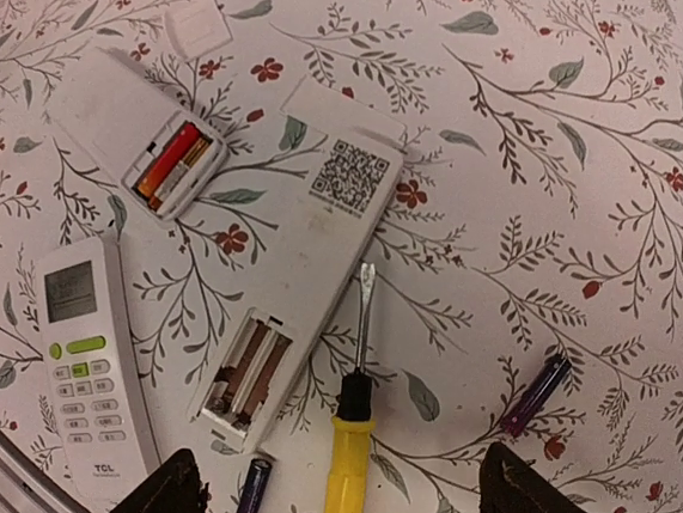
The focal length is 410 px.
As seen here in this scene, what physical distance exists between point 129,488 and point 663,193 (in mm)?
325

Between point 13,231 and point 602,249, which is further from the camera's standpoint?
point 13,231

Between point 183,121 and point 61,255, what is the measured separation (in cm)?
9.7

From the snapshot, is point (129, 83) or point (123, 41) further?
point (123, 41)

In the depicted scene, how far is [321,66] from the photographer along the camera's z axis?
0.204 m

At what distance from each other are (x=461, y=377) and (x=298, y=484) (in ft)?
0.301

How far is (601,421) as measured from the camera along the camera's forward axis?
165 mm

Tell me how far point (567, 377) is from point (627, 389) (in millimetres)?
39

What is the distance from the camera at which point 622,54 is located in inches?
7.62

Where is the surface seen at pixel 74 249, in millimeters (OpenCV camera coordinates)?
(-140, -4, 183)

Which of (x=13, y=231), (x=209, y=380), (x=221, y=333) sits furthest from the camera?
(x=13, y=231)

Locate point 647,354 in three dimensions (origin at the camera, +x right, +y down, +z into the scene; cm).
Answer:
(16.0, 5.0, 16.7)

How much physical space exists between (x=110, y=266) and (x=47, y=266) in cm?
4.4

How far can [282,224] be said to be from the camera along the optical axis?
0.170 metres

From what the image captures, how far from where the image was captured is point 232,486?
0.174 metres

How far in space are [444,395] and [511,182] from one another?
0.106 meters

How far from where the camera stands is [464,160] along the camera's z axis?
0.623 feet

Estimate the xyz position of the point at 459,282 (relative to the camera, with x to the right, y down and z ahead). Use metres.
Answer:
(0.054, 0.012, 0.181)

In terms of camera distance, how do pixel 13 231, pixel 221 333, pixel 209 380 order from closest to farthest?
pixel 209 380, pixel 221 333, pixel 13 231

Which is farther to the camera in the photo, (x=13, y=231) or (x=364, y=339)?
(x=13, y=231)

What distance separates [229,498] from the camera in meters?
0.173

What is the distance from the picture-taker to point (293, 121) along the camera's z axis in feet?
0.657

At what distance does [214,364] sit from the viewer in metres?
0.163
